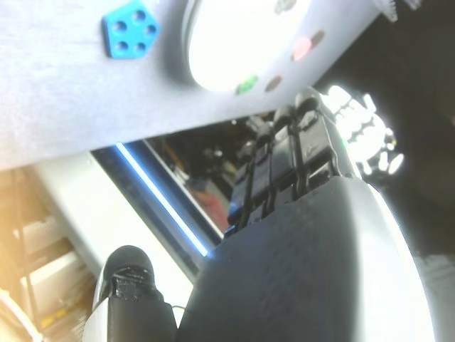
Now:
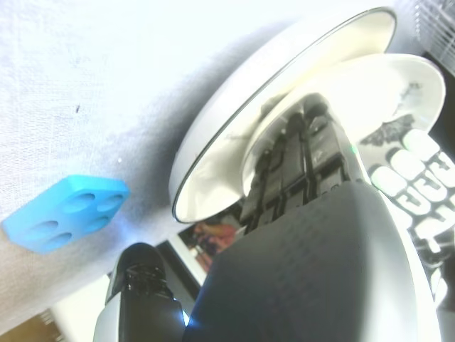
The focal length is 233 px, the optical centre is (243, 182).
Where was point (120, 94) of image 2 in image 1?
out of view
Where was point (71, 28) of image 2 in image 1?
out of view
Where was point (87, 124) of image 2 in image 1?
out of view
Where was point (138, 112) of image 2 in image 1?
out of view
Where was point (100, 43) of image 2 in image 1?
out of view
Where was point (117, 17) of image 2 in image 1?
out of view
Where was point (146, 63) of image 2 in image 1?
out of view
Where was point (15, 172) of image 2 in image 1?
out of view
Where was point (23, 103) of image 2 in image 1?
out of view
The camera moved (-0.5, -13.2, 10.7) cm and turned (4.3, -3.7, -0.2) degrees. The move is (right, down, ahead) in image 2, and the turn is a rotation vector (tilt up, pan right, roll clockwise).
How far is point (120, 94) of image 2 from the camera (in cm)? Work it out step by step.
Same point in image 1: out of view, so can't triangulate
Estimated depth ≈ 7.3 cm
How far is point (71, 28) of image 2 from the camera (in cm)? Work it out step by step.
Same point in image 1: out of view, so can't triangulate
Estimated depth ≈ 5.0 cm
